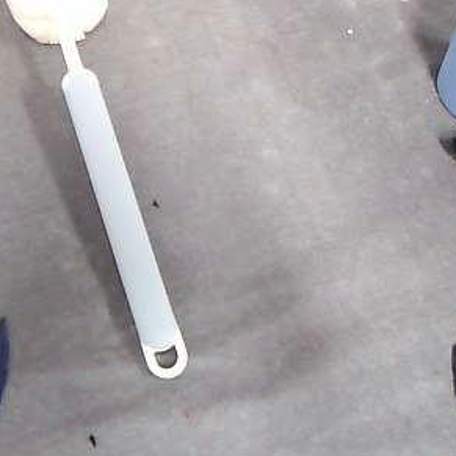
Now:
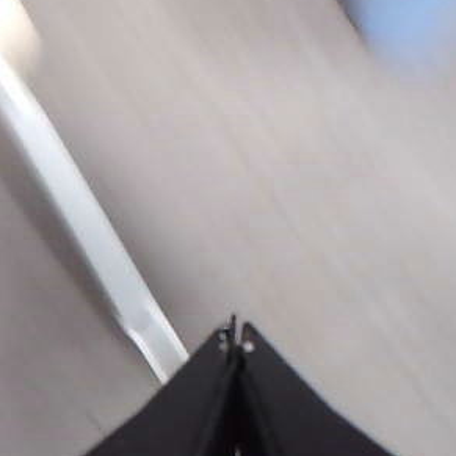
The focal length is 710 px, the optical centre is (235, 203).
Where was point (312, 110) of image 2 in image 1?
[384, 183]
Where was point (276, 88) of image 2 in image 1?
[351, 153]
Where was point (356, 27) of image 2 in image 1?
[445, 109]
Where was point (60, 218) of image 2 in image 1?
[106, 236]
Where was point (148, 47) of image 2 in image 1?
[231, 83]
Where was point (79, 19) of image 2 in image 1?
[169, 40]
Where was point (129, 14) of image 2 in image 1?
[220, 46]
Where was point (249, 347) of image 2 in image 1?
on the gripper
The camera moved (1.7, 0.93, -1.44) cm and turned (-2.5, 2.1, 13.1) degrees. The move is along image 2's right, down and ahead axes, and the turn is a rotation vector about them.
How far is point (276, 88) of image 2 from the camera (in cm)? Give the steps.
Match in image 1: (351, 153)
Lens distortion: small
Without the rotation = (351, 153) rotated by (2.5, -2.1, -13.1) degrees = (307, 100)
Shift in x = 307 - 276 = 31 px
Pixels from centre = 307 - 235 = 72 px
Depth = (focal length * move right - pixels from centre * move ahead) / shift = (710 * 1.7 - 72 * (-1.44)) / 31 = (1207 - (-103.68)) / 31 = 1310.68 / 31 = 42.3 cm
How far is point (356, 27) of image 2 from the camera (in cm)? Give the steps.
Match in image 1: (445, 109)
Lens distortion: small
Without the rotation = (445, 109) rotated by (2.5, -2.1, -13.1) degrees = (389, 36)
Shift in x = 389 - 356 = 33 px
Pixels from centre = 389 - 235 = 154 px
Depth = (focal length * move right - pixels from centre * move ahead) / shift = (710 * 1.7 - 154 * (-1.44)) / 33 = (1207 - (-221.76)) / 33 = 1428.76 / 33 = 43.3 cm
